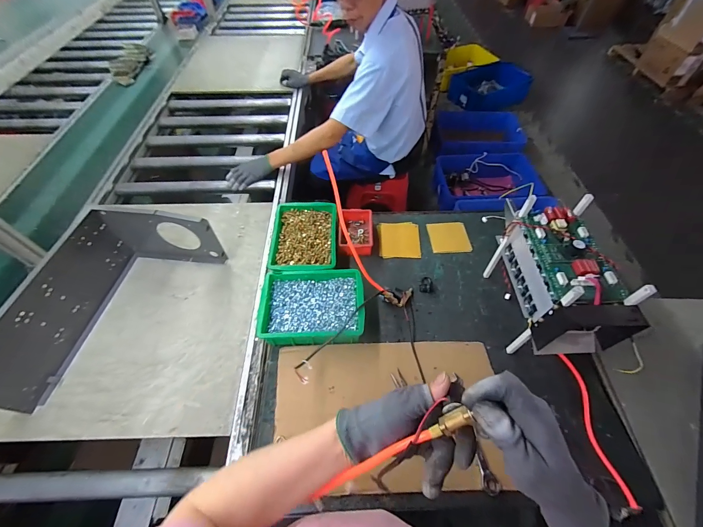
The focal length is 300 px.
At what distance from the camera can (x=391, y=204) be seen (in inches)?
59.04

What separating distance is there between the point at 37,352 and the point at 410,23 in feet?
4.61

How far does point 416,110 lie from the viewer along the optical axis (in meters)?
1.16

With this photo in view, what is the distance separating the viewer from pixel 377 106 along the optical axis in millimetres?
1021

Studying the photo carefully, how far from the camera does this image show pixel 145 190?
112.4 centimetres

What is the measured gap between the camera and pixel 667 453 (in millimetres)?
607

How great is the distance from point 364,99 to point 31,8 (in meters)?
1.37

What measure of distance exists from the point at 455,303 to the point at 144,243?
2.980 feet

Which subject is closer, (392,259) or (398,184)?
(392,259)

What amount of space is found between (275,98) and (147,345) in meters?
1.21

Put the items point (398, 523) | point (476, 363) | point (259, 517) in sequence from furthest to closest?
point (476, 363) → point (398, 523) → point (259, 517)

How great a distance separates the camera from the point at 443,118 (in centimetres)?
233.3

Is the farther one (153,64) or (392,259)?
(153,64)

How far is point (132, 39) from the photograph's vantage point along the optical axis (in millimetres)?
1709

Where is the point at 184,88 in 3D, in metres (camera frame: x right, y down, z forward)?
(-0.835, -0.876, 1.522)

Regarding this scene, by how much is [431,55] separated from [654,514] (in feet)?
6.06

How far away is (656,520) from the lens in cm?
57.0

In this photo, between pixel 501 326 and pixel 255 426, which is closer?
pixel 255 426

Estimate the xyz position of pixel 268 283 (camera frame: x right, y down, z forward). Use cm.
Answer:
(-20.9, 5.0, 76.8)

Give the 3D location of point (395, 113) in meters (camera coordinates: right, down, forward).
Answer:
(0.159, -0.539, 1.089)

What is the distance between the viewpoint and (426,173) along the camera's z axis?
201.7 cm

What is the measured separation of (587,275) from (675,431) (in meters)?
0.41

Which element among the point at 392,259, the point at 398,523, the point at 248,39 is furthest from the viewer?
the point at 248,39
